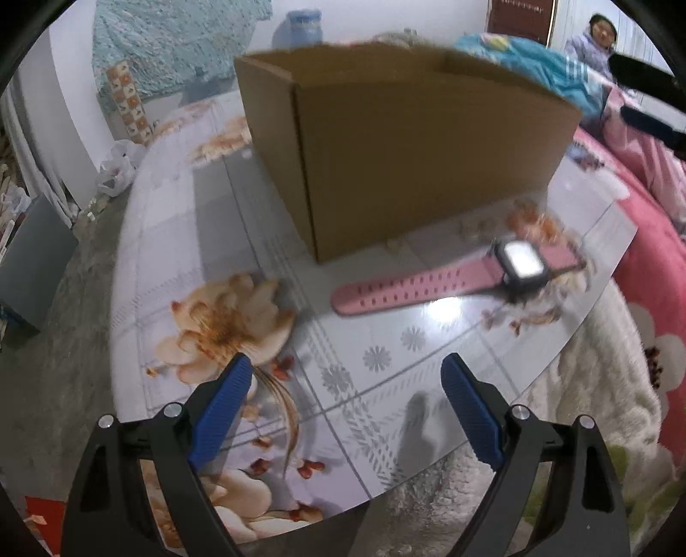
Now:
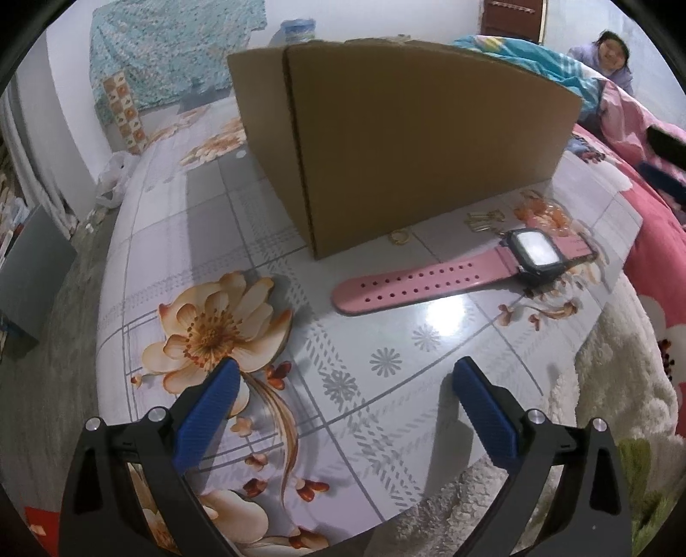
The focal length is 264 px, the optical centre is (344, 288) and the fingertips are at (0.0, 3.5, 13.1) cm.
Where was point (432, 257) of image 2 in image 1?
[423, 265]
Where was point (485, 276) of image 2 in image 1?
[471, 284]
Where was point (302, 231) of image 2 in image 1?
[305, 237]
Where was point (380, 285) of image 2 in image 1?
[374, 290]
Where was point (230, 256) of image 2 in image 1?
[238, 257]
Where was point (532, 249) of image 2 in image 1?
[517, 259]
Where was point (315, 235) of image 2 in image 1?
[317, 241]
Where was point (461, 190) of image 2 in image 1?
[454, 200]
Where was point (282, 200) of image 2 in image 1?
[286, 206]
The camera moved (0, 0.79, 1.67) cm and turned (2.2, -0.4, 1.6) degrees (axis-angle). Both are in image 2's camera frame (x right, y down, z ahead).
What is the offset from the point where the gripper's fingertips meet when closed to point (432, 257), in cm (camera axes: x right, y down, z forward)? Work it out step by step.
Same point in image 1: (423, 265)
Lens distortion: small
Corrected for the turn = (423, 265) rotated by (-2.2, 0.4, -1.6) degrees = (424, 273)
Shift in y = 273 − 257 = 16 px
Pixels from centre = 273 − 288 = -15 px
Depth = (focal length × move down − pixels from centre × move ahead) ÷ shift = (264 × 0.79 − (-15) × 1.67) ÷ 16 = (208.56 − (-25.05)) ÷ 16 = 233.61 ÷ 16 = 14.6 cm
Right of the camera ≈ 5.1 cm
Down from the camera ≈ -1.8 cm
Offset = (right, down, depth) − fingertips = (5.1, -1.8, 14.6) − (0.0, 3.5, 13.1) = (5.1, -5.3, 1.5) cm
If I closed now, would that point be between the fingertips? no
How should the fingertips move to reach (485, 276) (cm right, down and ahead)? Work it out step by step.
Same point in image 1: (471, 284)
Lens distortion: large, but it has little effect on this depth
Corrected for the turn = (471, 284) rotated by (-2.2, 0.4, -1.6) degrees = (473, 291)
Shift in y = 291 − 276 = 15 px
Pixels from centre = 291 − 288 = 3 px
Depth = (focal length × move down − pixels from centre × move ahead) ÷ shift = (264 × 0.79 − 3 × 1.67) ÷ 15 = (208.56 − 5.01) ÷ 15 = 203.55 ÷ 15 = 13.6 cm
Right of the camera ≈ 8.1 cm
Down from the camera ≈ -0.7 cm
Offset = (right, down, depth) − fingertips = (8.1, -0.7, 13.6) − (0.0, 3.5, 13.1) = (8.1, -4.2, 0.5) cm
If I closed now, would that point be between the fingertips? no
